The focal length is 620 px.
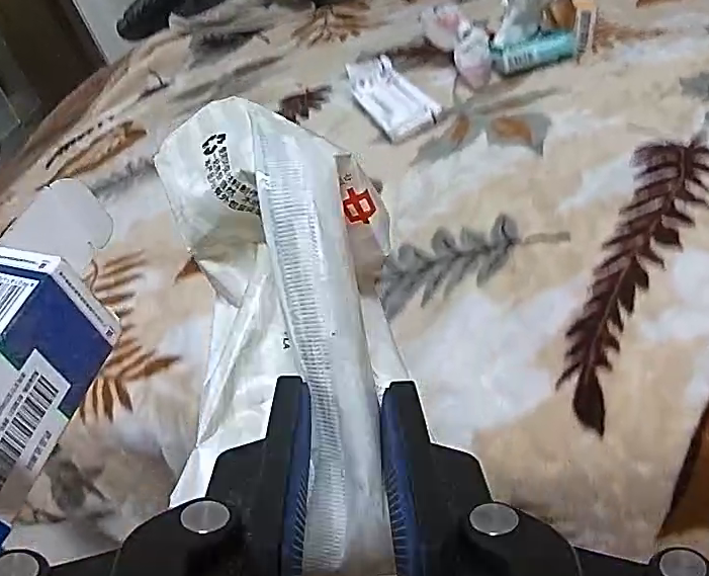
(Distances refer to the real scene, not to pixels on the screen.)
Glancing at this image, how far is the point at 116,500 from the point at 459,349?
0.327 meters

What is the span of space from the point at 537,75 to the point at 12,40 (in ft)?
3.999

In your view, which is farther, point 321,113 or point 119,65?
point 119,65

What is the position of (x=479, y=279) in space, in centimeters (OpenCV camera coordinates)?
(7.2, -0.4, 35.4)

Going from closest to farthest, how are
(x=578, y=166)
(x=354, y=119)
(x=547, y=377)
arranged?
(x=547, y=377) < (x=578, y=166) < (x=354, y=119)

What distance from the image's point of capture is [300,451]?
0.105m

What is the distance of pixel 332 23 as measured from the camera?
2.686 ft

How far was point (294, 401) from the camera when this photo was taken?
0.368ft

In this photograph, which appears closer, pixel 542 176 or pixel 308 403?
pixel 308 403

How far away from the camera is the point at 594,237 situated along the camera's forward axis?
34.3 centimetres

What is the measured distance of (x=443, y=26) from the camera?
1.776 feet

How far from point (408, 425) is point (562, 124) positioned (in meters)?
0.407

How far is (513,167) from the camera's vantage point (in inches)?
16.73

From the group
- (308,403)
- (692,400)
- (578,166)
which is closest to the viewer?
(308,403)

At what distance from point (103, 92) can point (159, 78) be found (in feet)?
0.344

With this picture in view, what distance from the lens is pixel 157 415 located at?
1.292 feet

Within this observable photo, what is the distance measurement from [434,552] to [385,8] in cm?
86.2

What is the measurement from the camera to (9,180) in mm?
813

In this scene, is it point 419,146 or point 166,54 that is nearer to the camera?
point 419,146

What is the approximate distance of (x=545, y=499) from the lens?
292 mm

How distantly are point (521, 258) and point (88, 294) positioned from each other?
0.250 metres

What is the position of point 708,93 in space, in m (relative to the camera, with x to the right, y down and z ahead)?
(0.279, -0.146, 0.413)

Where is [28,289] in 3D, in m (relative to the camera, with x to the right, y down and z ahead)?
(-0.095, 0.002, 0.165)
